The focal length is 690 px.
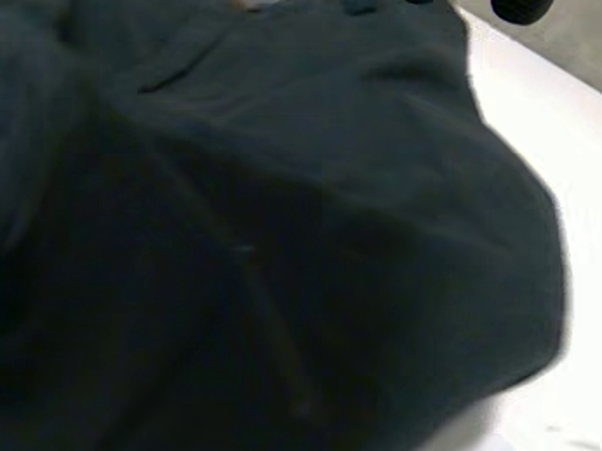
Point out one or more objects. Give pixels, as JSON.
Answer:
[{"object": "dark cloth", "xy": [228, 343]}]

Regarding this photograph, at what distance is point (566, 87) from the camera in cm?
65.3

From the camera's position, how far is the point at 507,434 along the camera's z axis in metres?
0.230

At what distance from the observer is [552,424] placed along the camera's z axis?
0.244 meters

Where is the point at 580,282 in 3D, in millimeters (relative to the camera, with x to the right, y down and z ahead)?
(128, 27, 337)

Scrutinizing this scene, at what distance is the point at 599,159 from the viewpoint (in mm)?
508

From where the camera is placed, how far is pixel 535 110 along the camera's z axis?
21.16 inches

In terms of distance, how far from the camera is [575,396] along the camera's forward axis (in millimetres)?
263

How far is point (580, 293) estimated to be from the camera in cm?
32.9

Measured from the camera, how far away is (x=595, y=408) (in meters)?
0.262

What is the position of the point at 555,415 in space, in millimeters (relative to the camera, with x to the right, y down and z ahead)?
(87, 65, 248)
